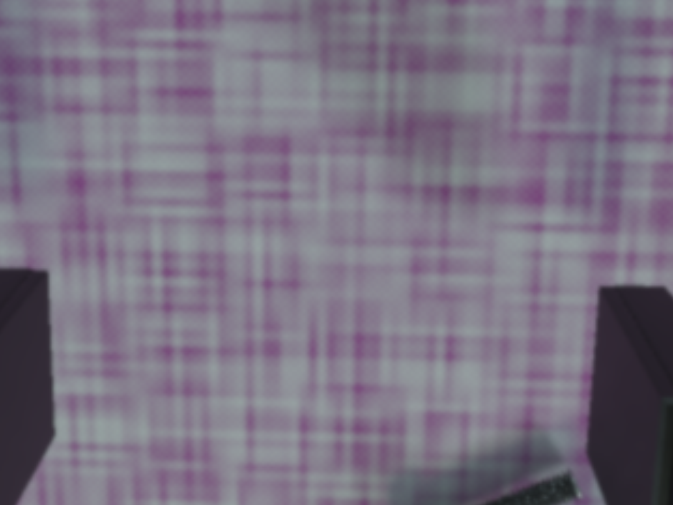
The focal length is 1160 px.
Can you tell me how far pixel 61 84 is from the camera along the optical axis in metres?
0.161

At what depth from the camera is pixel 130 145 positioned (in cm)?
16.3

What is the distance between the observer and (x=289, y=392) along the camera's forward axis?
174mm

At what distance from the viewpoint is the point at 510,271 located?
0.167m
